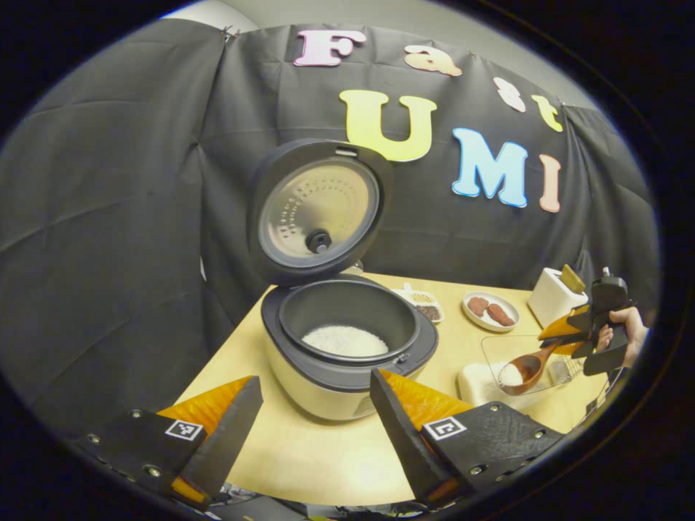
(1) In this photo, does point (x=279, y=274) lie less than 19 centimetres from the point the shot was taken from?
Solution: No.
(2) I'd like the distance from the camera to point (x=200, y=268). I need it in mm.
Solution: Depth: 813 millimetres.
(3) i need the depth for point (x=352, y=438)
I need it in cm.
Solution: Roughly 25.6 centimetres.
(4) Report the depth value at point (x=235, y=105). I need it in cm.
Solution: 59.1 centimetres or so.
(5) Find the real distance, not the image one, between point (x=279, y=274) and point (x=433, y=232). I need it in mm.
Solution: Roughly 641 millimetres.
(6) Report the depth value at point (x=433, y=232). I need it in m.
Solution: Roughly 0.812 metres from the viewpoint.
